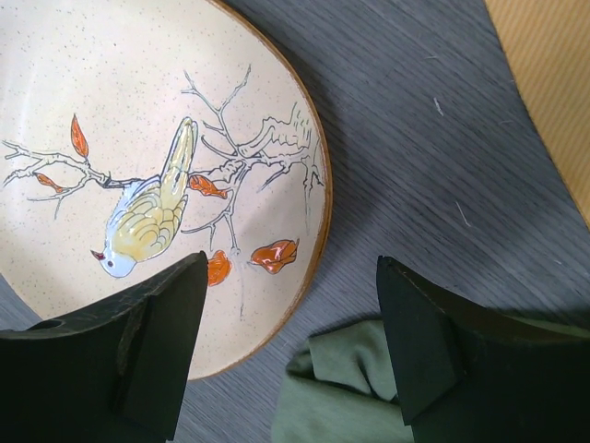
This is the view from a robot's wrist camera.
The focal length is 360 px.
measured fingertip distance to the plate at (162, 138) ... 0.090 m
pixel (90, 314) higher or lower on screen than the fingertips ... lower
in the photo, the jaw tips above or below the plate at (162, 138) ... below
